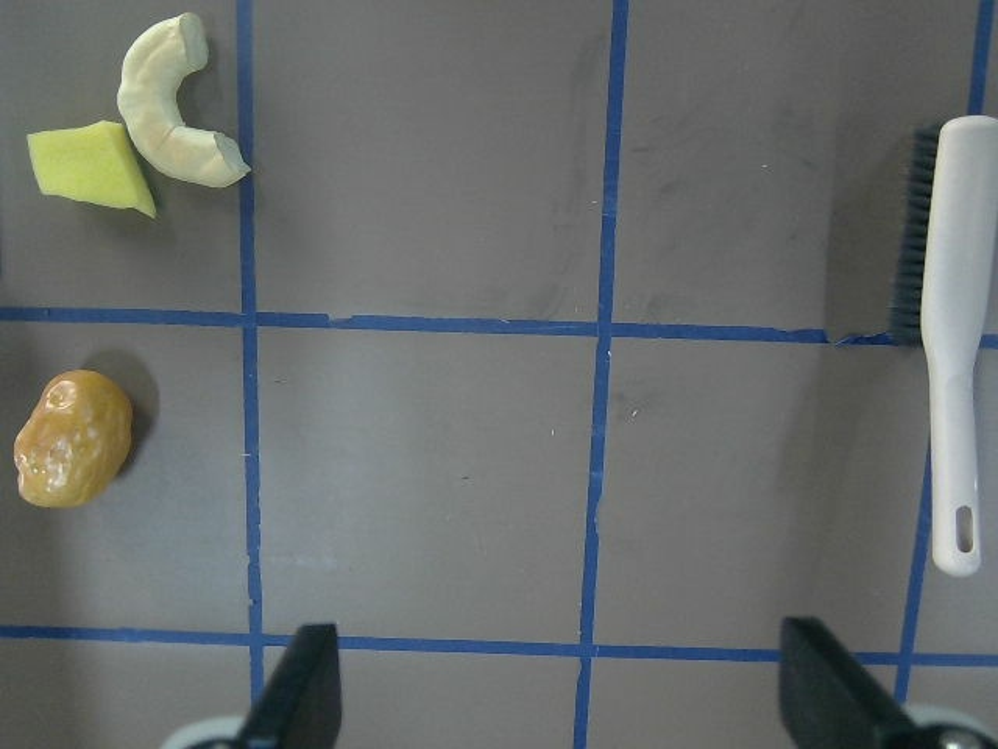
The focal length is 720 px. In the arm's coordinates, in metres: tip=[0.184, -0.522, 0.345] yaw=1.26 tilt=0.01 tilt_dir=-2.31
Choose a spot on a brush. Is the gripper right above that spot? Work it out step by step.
Brush: at (947, 248)
Spot straight below the gripper: (529, 411)
Error right in the image ≈ 0.251 m
Error up in the image ≈ 0.102 m
Image right, in the arm's axes = (cos(yaw), sin(yaw)) = (cos(1.26), sin(1.26)) = (0.306, 0.952)
Image up, in the arm's axes = (-sin(yaw), cos(yaw)) = (-0.952, 0.306)
Move = error right * image right + error up * image up = 0.251 * (0.306, 0.952) + 0.102 * (-0.952, 0.306) = (-0.020, 0.270) m
Target = tip + move = (0.184, -0.522) + (-0.020, 0.270) = (0.164, -0.252) m
Length of the move = sqrt((-0.020)^2 + 0.270^2) = 0.271 m
Lined up (within 0.02 m)? 0.271 >= 0.02, so no
